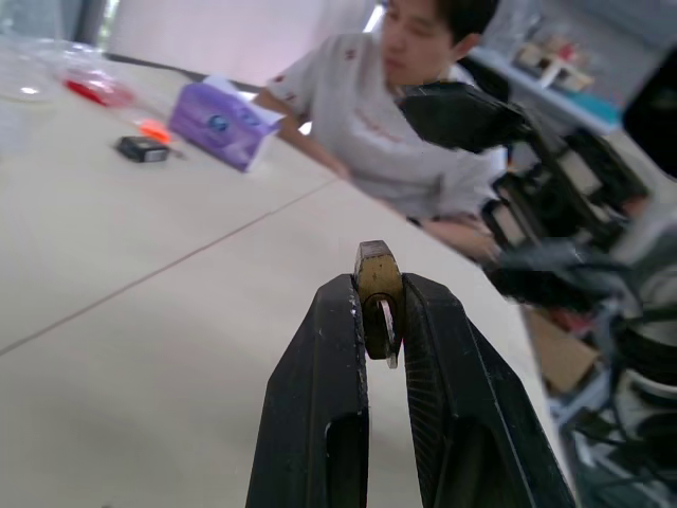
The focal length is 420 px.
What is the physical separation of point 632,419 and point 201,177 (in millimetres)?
457

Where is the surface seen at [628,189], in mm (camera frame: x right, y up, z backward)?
(126, 29, -179)

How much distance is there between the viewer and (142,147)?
42.8 centimetres

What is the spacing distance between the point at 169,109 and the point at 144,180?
0.750 feet

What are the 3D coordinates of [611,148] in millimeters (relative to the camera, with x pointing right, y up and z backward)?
(116, 47, -176)

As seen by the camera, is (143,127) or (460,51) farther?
(460,51)

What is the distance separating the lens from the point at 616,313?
256 millimetres

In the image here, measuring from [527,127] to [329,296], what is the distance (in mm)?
149

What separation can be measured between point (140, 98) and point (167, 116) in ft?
0.146

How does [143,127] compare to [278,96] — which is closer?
[143,127]

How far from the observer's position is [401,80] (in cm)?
85.0

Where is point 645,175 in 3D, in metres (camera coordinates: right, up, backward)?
(0.131, 0.035, -0.176)

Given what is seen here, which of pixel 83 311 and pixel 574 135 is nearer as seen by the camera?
pixel 574 135

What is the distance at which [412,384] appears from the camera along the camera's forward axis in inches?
3.07

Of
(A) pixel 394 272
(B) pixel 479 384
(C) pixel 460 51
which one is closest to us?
(B) pixel 479 384

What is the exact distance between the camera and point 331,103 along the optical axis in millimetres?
934

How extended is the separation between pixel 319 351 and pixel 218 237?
1.133ft

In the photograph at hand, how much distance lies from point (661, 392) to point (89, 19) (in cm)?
107.9

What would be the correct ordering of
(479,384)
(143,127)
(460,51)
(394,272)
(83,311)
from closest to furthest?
(479,384) < (394,272) < (83,311) < (143,127) < (460,51)

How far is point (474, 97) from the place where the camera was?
0.548ft

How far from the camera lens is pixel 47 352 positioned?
8.47 inches

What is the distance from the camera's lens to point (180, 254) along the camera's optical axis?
34.1 centimetres

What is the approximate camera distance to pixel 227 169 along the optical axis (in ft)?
1.753
